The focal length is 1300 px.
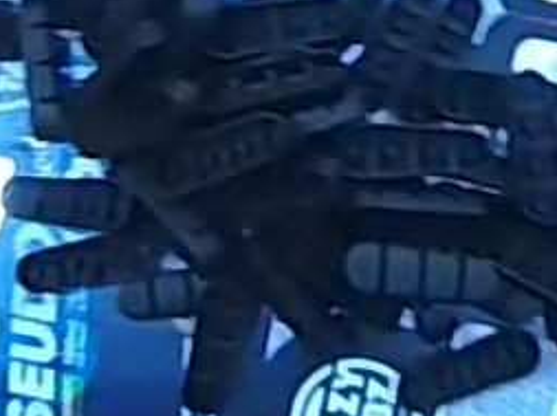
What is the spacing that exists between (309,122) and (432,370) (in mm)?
93

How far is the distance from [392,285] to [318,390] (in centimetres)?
5.3

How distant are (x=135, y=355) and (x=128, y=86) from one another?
0.298ft

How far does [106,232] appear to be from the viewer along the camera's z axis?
0.428m

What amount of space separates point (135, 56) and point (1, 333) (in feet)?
0.352

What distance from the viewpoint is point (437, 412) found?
0.433 metres

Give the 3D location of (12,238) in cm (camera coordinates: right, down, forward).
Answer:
(-9.1, 1.1, 43.8)

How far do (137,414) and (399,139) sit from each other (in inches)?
5.01

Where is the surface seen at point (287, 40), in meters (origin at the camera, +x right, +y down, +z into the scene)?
(0.003, -0.054, 0.417)

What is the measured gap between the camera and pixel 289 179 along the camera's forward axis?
0.410 meters

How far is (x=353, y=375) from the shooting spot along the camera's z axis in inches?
17.07

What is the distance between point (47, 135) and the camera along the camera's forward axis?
0.430m

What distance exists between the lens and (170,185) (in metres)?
0.414

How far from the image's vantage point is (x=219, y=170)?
1.336 feet

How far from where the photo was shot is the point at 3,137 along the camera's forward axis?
44.2 centimetres

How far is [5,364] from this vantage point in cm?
43.6

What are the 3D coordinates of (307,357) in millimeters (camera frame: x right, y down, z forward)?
(9, 50, 432)

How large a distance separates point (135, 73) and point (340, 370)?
12.0 cm
